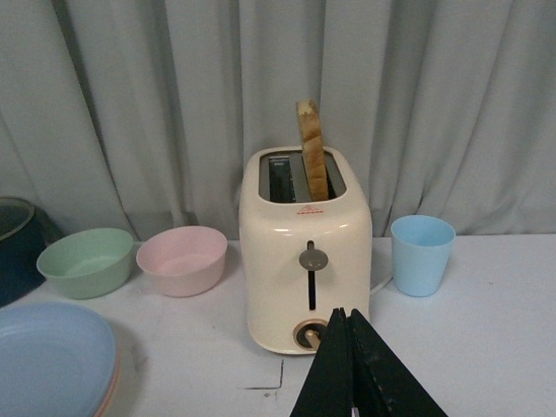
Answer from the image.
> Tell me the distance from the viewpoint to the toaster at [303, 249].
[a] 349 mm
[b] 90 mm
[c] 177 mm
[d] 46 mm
a
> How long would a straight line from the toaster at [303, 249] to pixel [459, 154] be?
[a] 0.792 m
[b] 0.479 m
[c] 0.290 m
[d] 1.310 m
c
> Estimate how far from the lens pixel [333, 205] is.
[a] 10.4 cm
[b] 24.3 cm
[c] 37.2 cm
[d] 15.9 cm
c
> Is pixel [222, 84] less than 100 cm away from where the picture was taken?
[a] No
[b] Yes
b
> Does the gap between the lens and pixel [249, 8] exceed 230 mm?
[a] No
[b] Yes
b
